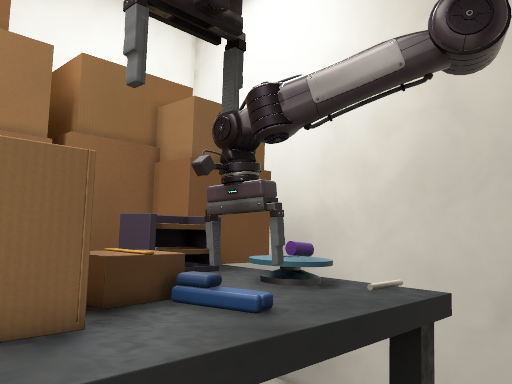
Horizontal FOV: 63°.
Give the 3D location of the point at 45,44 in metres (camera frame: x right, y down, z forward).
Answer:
(-0.650, -0.455, 1.278)

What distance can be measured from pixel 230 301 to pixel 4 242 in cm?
32.4

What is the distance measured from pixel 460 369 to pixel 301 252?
1203 millimetres

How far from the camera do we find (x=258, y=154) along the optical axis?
164.9 centimetres

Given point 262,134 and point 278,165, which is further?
point 278,165

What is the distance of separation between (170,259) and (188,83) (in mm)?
2735

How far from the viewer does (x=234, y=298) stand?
0.64m

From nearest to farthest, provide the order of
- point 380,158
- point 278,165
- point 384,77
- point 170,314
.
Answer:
point 384,77 < point 170,314 < point 380,158 < point 278,165

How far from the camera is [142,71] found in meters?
0.39

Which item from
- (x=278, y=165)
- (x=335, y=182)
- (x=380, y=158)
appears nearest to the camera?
(x=380, y=158)

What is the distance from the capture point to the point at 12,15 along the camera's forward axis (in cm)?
237.8

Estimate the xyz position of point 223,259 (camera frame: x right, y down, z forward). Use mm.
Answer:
(-115, 239, 1470)

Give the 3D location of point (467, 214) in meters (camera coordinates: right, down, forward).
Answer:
(0.915, 0.097, 1.792)

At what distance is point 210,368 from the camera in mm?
427

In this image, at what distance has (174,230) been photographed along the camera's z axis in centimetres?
127.4

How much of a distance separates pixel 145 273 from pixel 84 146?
818 millimetres

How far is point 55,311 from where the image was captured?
47.7cm

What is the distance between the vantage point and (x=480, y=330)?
1719 mm

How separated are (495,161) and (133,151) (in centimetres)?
146.1

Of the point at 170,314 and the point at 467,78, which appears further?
the point at 467,78

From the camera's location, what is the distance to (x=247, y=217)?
1.56 m

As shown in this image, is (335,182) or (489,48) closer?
(489,48)

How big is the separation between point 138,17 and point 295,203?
2.12 m
